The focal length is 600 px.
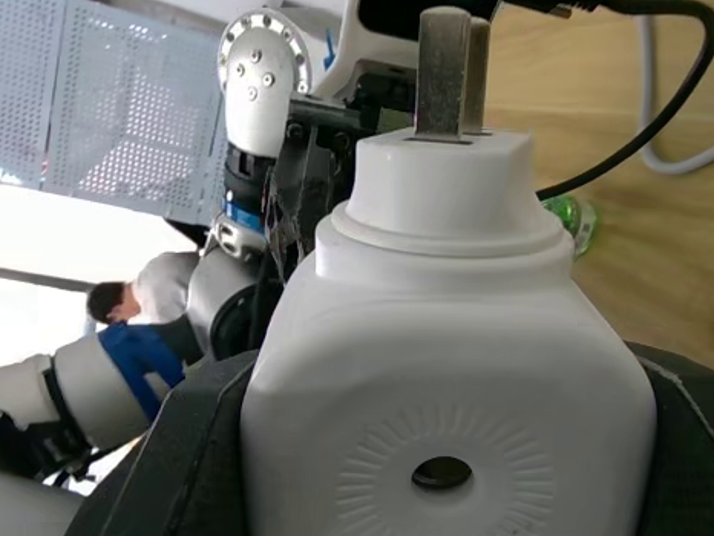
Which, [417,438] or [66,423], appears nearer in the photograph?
[417,438]

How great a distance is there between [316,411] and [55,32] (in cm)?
165.6

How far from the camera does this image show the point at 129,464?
0.222 feet

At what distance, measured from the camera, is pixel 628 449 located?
0.249 ft

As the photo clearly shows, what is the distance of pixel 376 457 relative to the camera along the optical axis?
7.8 cm

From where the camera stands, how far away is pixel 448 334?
0.238ft

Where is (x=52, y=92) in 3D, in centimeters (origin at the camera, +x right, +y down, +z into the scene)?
(-73.7, -42.3, 149.8)

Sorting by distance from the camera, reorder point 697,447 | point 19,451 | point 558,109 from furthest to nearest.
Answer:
point 558,109
point 19,451
point 697,447

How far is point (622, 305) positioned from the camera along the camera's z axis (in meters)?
0.40

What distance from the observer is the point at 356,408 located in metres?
0.07

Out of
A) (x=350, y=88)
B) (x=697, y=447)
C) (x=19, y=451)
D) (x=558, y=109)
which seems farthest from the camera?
(x=558, y=109)

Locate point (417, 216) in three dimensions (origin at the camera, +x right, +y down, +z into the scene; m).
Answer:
(0.008, -0.006, 0.078)

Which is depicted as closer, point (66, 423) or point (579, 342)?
point (579, 342)

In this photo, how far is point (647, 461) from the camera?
7.9 cm

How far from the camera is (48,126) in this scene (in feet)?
4.98

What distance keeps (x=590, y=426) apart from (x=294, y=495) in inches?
1.59

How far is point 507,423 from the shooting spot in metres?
0.07

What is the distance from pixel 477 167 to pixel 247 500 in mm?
55

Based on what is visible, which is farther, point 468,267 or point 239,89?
point 239,89

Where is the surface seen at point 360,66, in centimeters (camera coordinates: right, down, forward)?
(0.1, -6.7, 20.4)

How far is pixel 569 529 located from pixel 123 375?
0.972 ft
